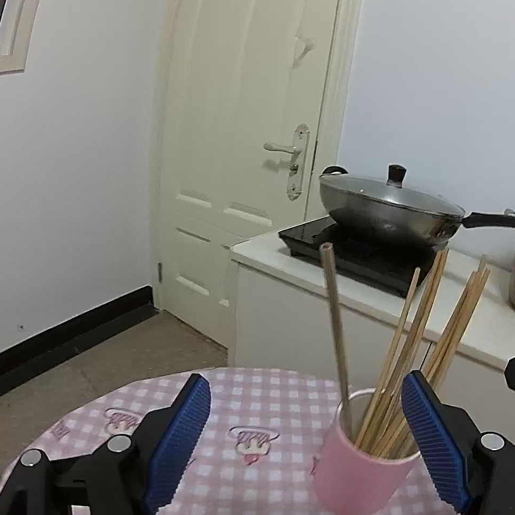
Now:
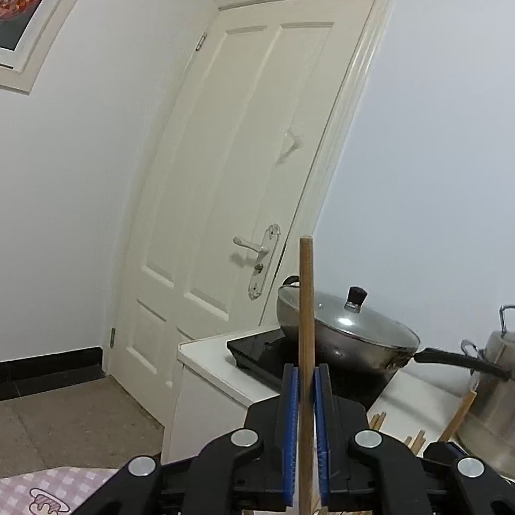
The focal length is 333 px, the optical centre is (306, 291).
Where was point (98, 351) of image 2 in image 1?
[148, 289]
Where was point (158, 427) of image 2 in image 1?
[219, 349]
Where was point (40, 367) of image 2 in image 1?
[93, 319]
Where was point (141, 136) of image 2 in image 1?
[147, 75]
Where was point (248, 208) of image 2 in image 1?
[273, 114]
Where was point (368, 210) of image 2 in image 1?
[393, 96]
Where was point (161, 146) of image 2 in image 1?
[170, 79]
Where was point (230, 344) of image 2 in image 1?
[281, 234]
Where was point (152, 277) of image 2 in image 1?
[188, 202]
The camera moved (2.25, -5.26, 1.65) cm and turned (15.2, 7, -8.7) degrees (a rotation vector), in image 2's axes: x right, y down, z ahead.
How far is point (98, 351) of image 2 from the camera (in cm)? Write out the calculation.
In image 1: (148, 289)
Lens distortion: too large to triangulate
Estimated depth: about 152.0 cm
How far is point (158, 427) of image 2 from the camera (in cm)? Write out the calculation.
In image 1: (219, 349)
Lens distortion: too large to triangulate
Estimated depth: about 132.2 cm
